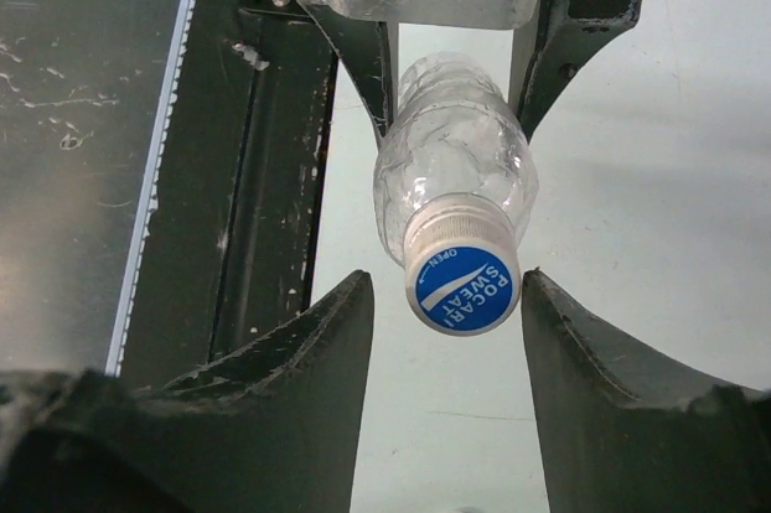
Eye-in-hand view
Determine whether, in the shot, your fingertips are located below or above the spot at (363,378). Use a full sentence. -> The fingertips appear above the spot at (363,378) in the shot.
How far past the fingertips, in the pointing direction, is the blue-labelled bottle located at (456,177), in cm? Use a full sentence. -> Along the gripper's pointing direction, the blue-labelled bottle located at (456,177) lies ahead of the fingertips by 3.1 cm.
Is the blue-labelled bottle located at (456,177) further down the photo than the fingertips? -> No.
